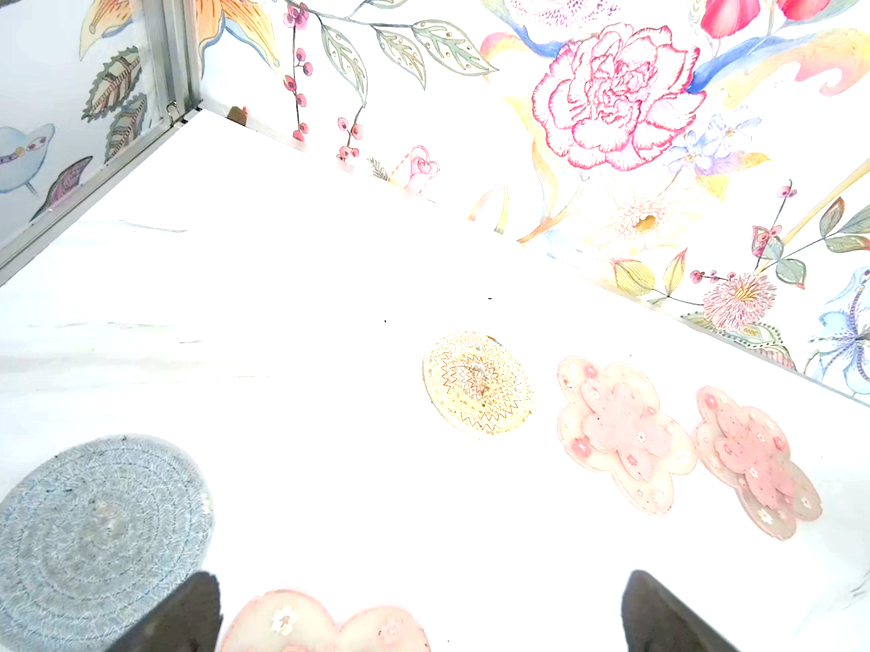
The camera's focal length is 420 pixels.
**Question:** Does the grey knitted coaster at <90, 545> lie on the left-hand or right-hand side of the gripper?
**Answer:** left

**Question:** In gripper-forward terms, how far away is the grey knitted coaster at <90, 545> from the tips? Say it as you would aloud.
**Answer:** ten centimetres

